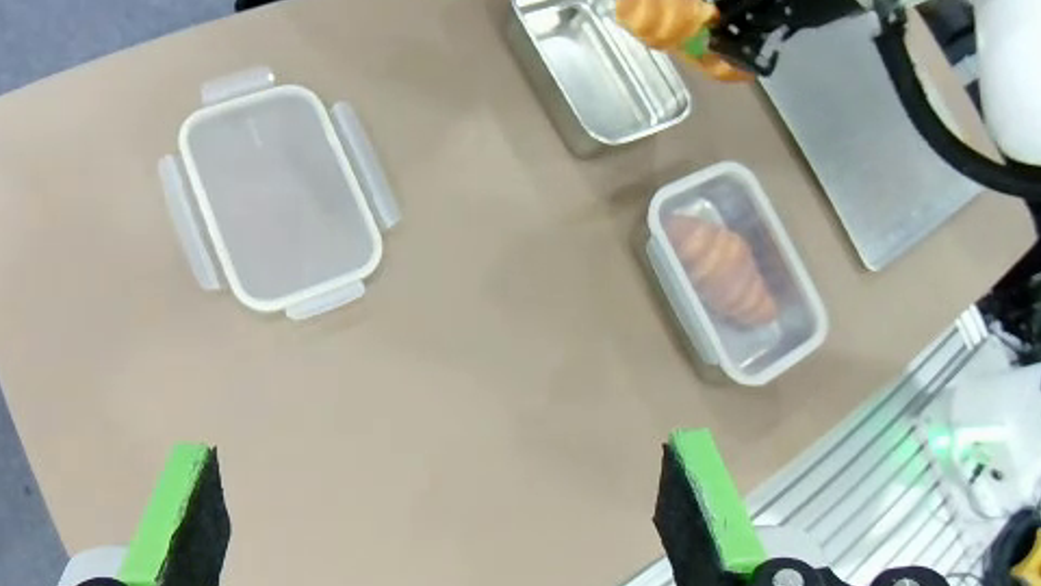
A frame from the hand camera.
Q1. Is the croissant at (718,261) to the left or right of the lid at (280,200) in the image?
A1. right

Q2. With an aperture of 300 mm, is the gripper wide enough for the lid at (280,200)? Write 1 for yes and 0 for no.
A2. 1

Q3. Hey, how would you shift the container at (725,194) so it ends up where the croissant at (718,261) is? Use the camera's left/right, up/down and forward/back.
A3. 19 mm left; 63 mm down; 33 mm back

